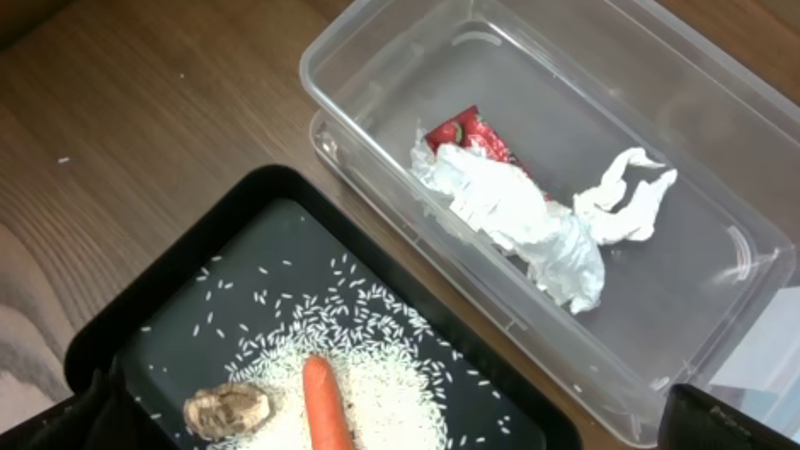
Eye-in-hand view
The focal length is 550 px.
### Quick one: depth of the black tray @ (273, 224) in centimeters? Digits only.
39.1

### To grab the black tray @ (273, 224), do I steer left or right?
left

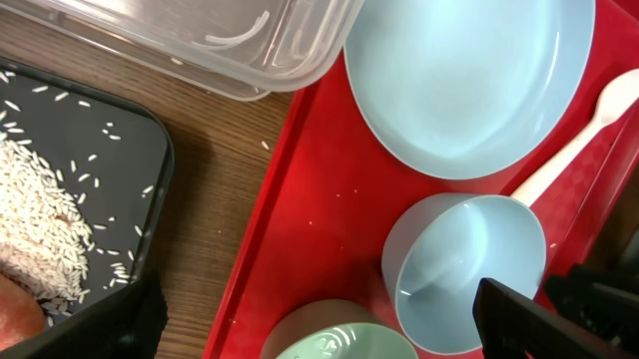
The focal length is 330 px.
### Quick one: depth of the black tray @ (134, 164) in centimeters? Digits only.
18.9

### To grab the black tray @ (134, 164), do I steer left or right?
left

